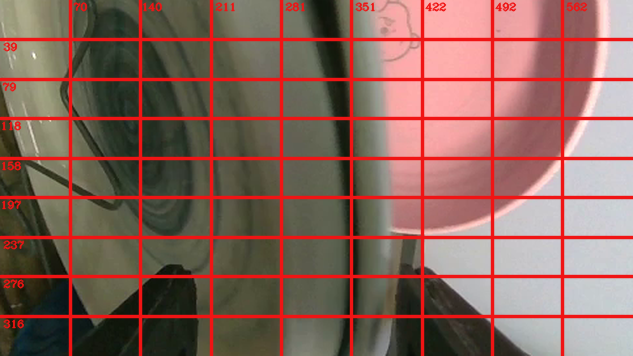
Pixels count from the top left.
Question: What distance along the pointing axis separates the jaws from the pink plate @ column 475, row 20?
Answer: 14.2 cm

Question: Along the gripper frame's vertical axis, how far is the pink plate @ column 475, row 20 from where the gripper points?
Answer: 1.5 cm up

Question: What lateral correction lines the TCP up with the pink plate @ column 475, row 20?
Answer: 7.6 cm to the right

